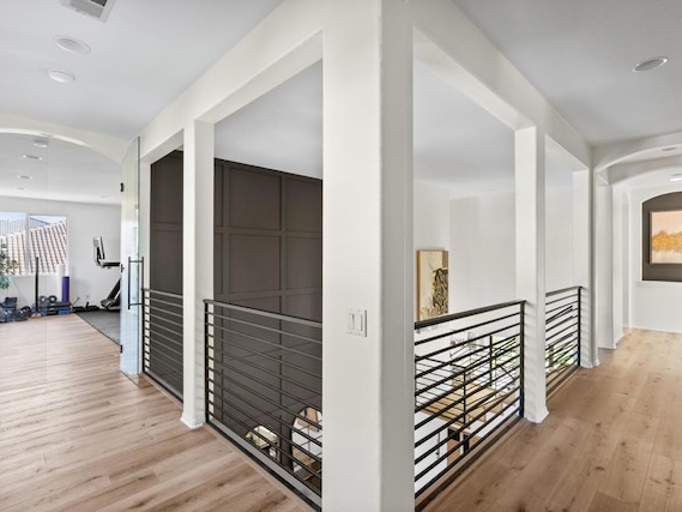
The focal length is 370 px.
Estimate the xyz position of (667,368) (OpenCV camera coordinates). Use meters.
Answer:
(3.56, 1.23, 4.06)

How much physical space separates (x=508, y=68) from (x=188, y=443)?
3.09m

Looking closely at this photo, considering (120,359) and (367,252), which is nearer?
(367,252)

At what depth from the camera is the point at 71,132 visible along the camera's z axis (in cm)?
339

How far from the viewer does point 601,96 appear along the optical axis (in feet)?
9.25

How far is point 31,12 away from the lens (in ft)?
6.09

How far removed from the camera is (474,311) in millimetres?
2313

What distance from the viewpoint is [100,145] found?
3600 mm

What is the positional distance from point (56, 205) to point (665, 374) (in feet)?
27.8

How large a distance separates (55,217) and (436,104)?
16.5 ft

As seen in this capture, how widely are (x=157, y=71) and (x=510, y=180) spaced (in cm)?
492

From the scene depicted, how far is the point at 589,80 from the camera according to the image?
8.41ft

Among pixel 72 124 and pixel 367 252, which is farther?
pixel 72 124

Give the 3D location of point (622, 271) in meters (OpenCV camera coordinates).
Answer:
(4.70, 0.26, 6.21)

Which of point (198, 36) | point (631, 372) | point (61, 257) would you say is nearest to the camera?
point (198, 36)

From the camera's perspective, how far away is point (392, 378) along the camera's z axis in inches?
56.4

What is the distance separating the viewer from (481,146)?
3.98 meters

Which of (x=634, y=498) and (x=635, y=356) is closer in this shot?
(x=634, y=498)

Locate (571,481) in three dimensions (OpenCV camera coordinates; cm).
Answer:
(124, 121, 200)

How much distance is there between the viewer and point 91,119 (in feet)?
10.5

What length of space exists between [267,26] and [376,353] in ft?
5.62

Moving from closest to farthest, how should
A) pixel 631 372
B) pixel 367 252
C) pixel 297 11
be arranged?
1. pixel 367 252
2. pixel 297 11
3. pixel 631 372

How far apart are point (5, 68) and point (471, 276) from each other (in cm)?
673
